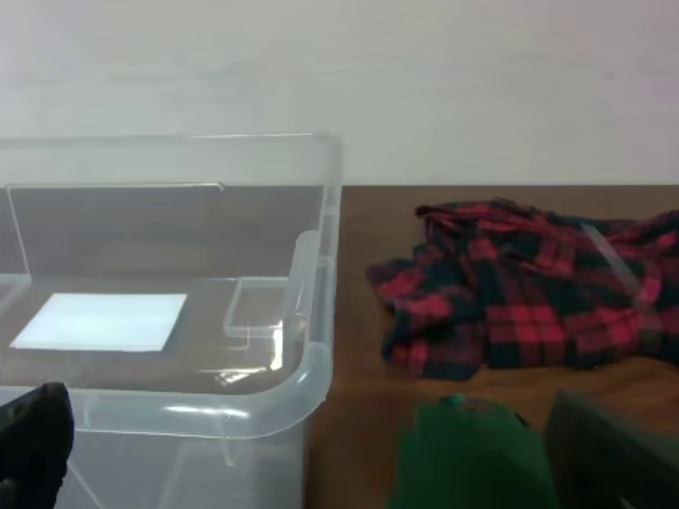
**In this image, is the green garment at <466, 460> less than 50 cm from the tips of the fingers? (Y/N)**
Y

